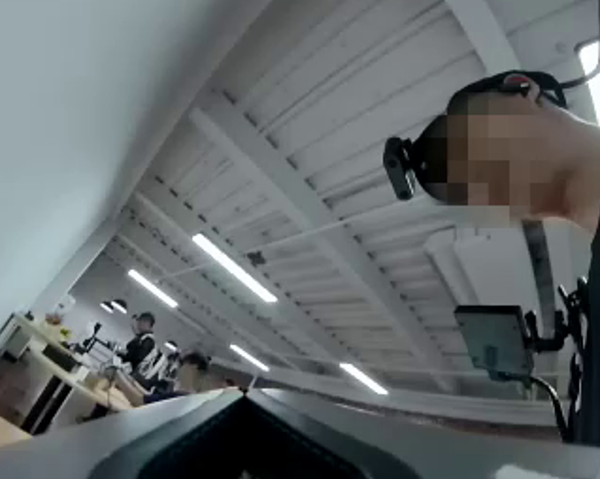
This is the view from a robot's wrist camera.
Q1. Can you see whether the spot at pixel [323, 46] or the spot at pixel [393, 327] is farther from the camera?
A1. spot at pixel [393, 327]

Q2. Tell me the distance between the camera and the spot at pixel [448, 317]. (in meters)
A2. 3.39

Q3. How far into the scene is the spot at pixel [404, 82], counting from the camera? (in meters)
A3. 1.68

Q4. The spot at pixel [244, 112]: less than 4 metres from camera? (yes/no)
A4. Yes

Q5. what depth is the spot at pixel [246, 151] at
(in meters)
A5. 2.15

